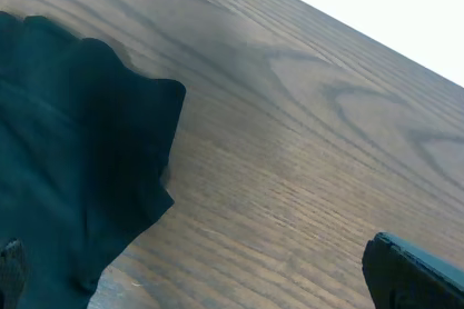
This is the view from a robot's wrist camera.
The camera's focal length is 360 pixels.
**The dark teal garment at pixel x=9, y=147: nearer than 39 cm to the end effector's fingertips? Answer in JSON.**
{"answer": true}

